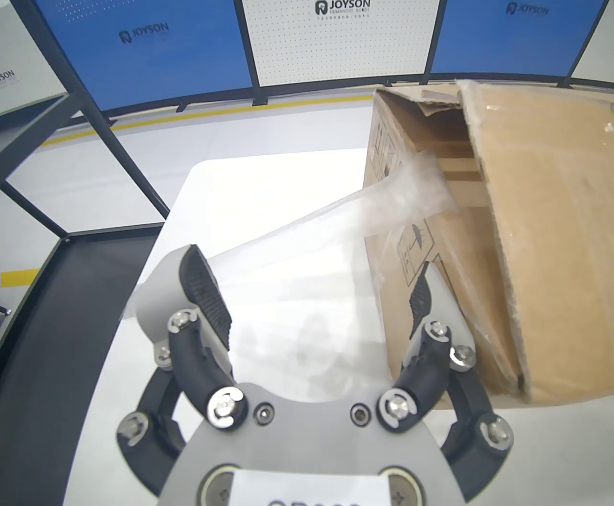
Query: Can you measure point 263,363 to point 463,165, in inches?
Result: 9.3
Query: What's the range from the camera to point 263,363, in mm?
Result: 228
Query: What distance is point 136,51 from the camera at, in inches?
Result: 66.3
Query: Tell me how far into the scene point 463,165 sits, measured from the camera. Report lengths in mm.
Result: 139
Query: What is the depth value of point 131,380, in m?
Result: 0.224
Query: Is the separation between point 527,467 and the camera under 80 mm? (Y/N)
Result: N
